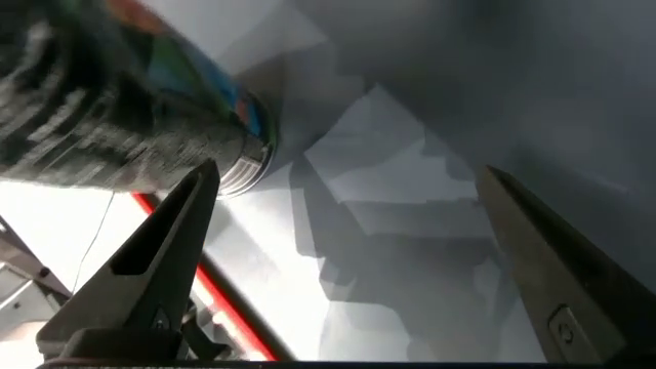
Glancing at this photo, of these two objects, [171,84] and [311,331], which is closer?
[171,84]

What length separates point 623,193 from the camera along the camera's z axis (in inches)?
7.32

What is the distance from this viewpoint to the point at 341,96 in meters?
0.214

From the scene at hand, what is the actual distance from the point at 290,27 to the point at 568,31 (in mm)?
175

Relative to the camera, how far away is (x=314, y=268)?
201 mm

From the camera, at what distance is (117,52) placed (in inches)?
3.53

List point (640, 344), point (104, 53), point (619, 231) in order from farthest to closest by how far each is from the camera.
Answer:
point (619, 231) > point (104, 53) > point (640, 344)

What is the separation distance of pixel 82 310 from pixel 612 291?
11.0cm

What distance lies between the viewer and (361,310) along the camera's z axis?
195 millimetres

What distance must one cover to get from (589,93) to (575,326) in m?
0.179

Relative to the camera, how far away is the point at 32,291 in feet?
1.181

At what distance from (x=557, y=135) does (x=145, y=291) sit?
21.8 cm

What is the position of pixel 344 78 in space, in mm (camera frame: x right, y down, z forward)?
(12, -68, 216)

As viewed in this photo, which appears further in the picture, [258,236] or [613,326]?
[258,236]

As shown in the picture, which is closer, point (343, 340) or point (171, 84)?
point (171, 84)

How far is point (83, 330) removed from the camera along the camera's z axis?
0.197 ft

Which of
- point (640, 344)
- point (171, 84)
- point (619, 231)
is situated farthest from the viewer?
point (619, 231)

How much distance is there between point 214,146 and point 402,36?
0.467ft

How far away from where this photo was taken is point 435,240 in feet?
0.642

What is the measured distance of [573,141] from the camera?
19.2 cm

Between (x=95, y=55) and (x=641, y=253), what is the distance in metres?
0.260

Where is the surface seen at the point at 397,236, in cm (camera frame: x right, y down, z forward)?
(4.2, 3.1, 19.8)

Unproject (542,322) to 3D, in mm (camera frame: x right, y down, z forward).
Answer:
(56, 36, 86)
